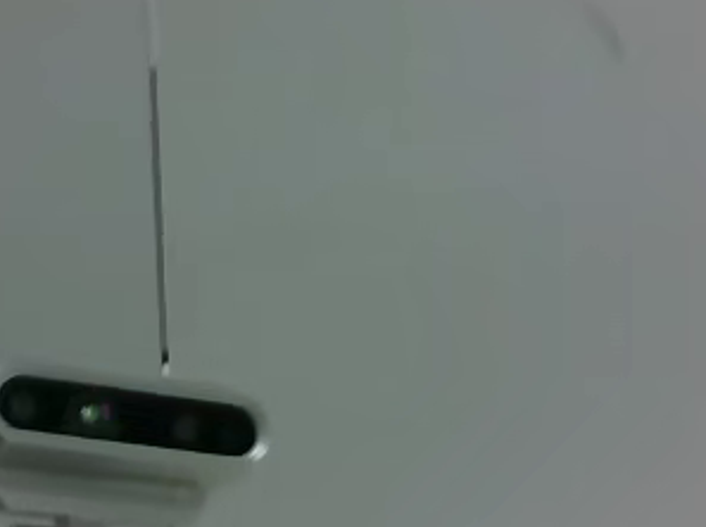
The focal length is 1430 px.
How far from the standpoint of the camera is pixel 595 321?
0.738 m

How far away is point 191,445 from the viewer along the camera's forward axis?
0.455 metres

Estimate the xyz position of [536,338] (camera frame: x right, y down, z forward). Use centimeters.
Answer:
(9.2, 3.8, 73.6)

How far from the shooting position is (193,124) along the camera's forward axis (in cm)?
69.7

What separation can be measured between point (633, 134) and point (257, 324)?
20.7cm

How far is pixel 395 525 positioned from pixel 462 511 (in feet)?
0.116

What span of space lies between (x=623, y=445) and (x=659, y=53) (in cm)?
19.7

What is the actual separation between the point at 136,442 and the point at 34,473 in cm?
3.3

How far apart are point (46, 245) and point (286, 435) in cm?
15.4

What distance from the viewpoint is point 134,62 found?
2.262ft

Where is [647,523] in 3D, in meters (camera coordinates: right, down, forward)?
(0.153, 0.136, 0.756)

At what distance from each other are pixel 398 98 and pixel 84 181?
0.158 metres

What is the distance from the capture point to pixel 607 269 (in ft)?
2.412

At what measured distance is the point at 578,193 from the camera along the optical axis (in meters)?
0.728

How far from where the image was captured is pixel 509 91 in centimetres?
71.7

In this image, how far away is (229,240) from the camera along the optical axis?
70.8 centimetres

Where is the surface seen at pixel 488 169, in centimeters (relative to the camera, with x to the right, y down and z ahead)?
(6.6, -4.6, 72.1)

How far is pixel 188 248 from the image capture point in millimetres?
705
